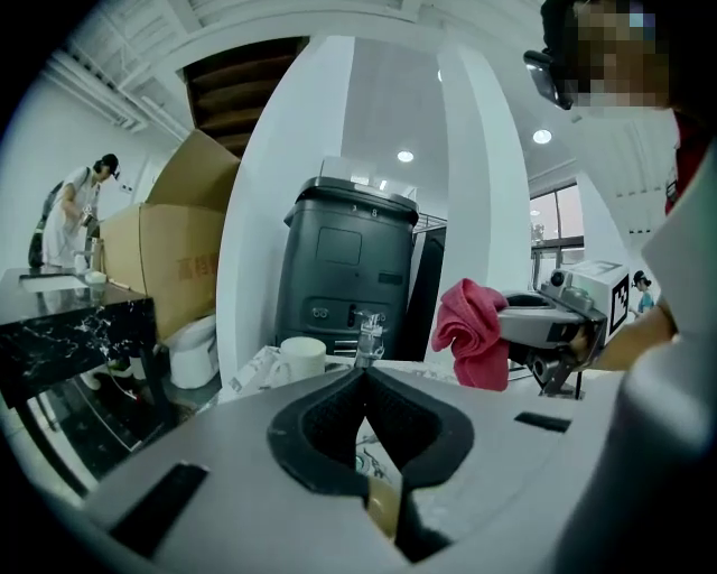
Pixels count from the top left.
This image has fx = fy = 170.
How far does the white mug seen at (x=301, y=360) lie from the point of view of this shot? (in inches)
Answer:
Maybe 10.1 inches.
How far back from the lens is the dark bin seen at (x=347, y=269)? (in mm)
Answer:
The camera is 610 millimetres from the dark bin seen at (x=347, y=269).
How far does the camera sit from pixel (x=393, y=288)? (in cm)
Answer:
67.8 centimetres from the camera.
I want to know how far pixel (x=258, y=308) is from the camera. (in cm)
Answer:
Roughly 71.8 centimetres.
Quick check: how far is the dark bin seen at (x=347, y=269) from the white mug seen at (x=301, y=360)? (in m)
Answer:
My estimate is 0.402 metres.
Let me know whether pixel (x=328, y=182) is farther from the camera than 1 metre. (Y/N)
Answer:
N
